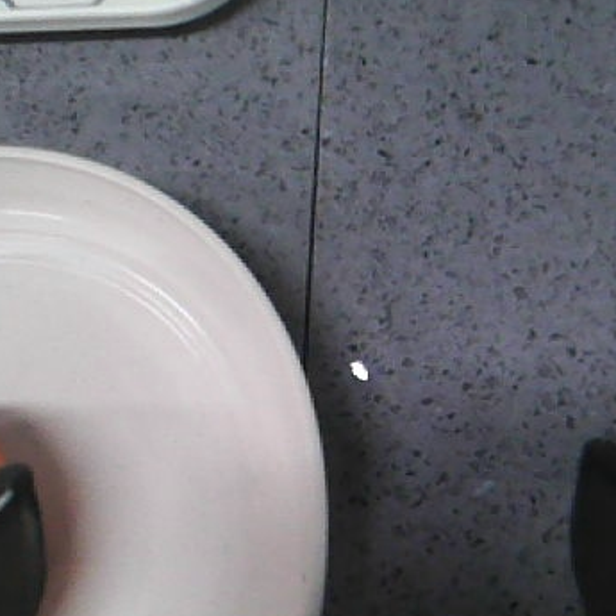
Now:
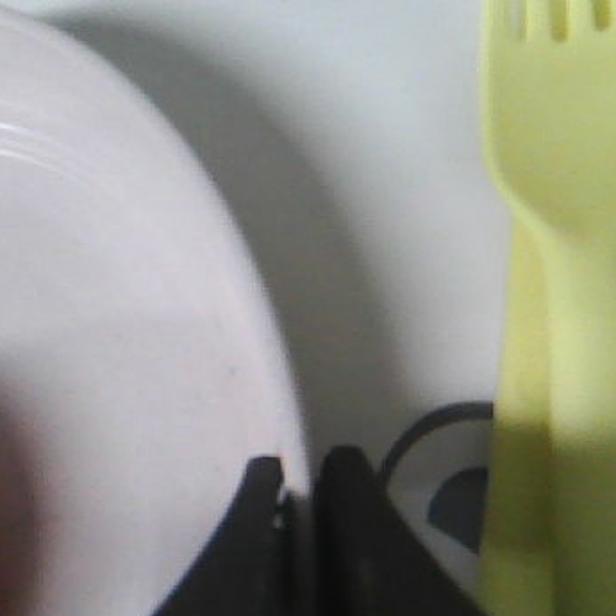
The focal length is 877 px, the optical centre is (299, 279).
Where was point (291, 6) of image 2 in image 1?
out of view
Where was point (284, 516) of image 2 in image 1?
on the gripper
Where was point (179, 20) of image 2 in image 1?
out of view
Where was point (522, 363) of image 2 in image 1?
out of view
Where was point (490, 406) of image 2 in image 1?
out of view
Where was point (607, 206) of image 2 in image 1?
out of view
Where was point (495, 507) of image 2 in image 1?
out of view
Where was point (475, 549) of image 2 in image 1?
out of view
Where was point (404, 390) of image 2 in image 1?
out of view
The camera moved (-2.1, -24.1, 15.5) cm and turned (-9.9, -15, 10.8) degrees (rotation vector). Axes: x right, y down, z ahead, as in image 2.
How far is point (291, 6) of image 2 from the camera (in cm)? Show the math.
Match in image 1: out of view, so can't triangulate
Depth by eye ≈ 16.5 cm
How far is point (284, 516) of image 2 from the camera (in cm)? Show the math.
Match in image 1: it moves with the camera, so can't triangulate
Depth by eye ≈ 9.9 cm
